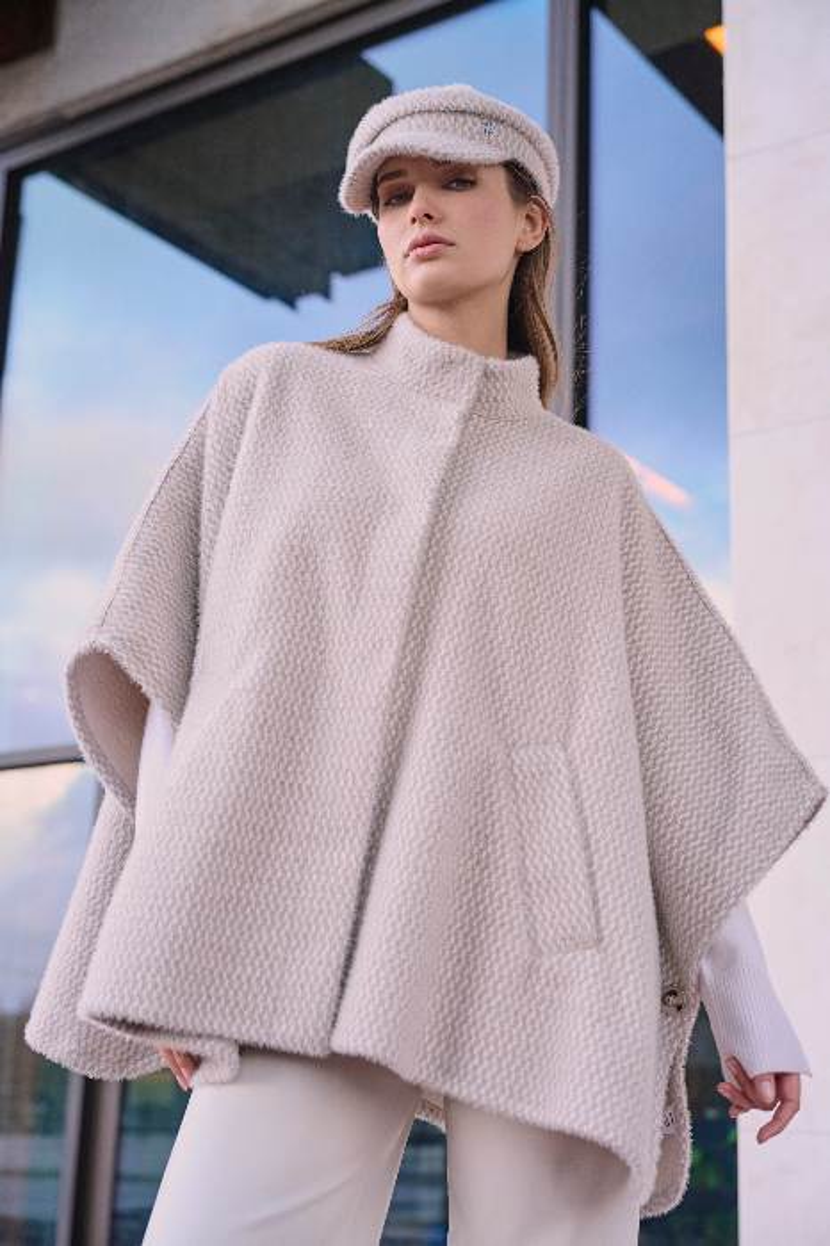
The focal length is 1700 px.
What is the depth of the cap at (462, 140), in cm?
163.0
